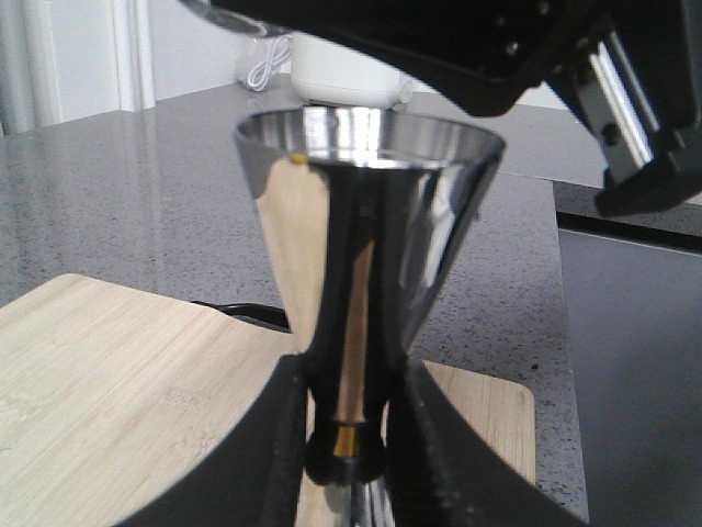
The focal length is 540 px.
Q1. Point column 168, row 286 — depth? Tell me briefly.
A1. I'd estimate 36.6 cm.

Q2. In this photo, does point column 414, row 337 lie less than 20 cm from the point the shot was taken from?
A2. yes

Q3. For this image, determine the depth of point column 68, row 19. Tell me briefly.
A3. About 69.9 cm.

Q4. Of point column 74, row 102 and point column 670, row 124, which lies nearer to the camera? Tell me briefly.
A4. The closer one is point column 670, row 124.

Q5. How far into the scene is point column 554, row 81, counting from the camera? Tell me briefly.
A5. I'd say 12.5 cm.

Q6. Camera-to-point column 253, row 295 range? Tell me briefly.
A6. I'd say 36.3 cm.

